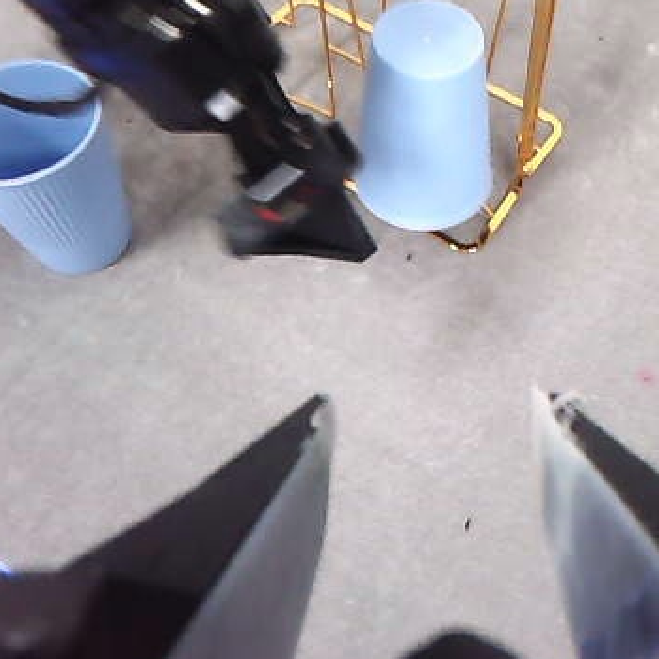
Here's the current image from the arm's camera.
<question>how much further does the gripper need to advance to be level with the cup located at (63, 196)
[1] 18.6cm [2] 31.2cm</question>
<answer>[2]</answer>
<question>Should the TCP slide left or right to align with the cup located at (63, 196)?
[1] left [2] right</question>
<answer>[1]</answer>
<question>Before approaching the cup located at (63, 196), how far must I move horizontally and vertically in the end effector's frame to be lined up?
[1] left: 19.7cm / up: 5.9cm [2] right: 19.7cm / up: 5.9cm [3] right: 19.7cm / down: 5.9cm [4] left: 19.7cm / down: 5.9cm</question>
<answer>[4]</answer>
